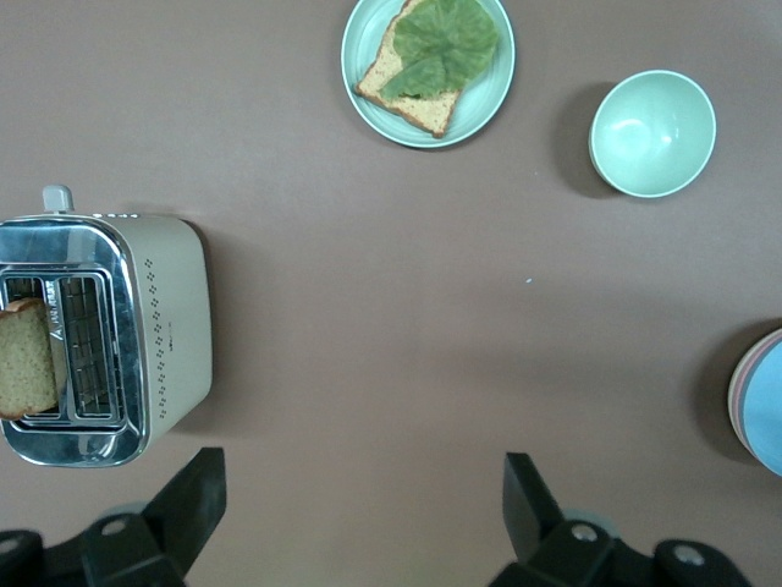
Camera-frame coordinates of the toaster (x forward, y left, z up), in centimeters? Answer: (43.7, 25.8, 1.9)
